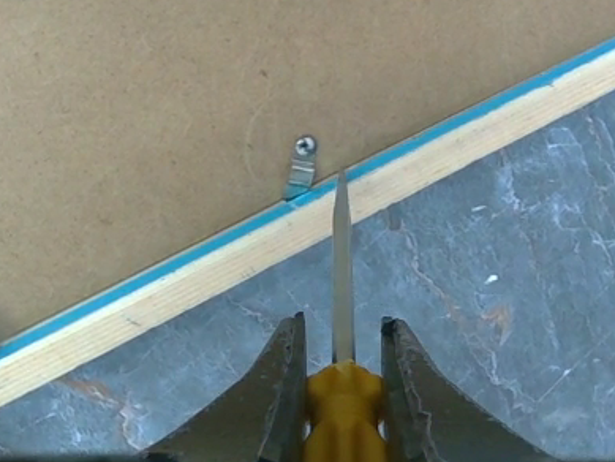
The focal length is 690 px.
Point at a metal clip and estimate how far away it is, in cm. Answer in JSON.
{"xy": [305, 144], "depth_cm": 21.9}
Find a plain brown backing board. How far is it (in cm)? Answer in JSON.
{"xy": [64, 48], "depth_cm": 18.3}
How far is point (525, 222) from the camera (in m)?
0.274
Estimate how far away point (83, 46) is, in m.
0.184
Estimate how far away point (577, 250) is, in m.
0.290
